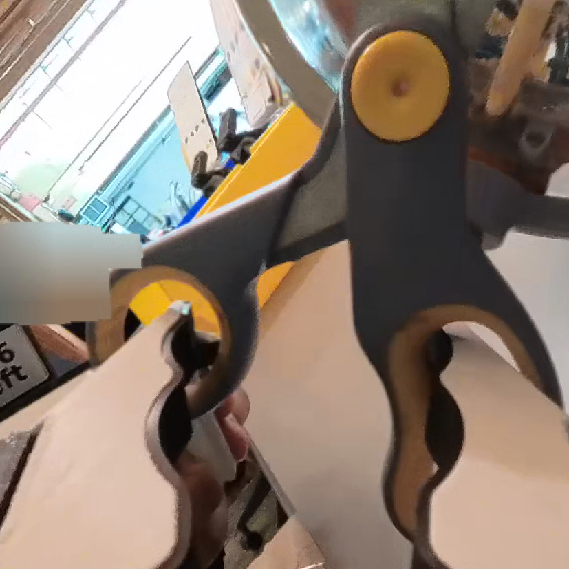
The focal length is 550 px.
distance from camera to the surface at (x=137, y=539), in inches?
2.8 in.

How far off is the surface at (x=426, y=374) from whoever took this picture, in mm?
110 mm.

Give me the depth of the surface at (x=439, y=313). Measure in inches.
4.1 in.

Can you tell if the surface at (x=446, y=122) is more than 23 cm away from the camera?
No.

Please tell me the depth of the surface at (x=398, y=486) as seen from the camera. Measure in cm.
11.6 cm.

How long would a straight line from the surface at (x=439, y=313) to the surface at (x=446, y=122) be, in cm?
3.3 cm.

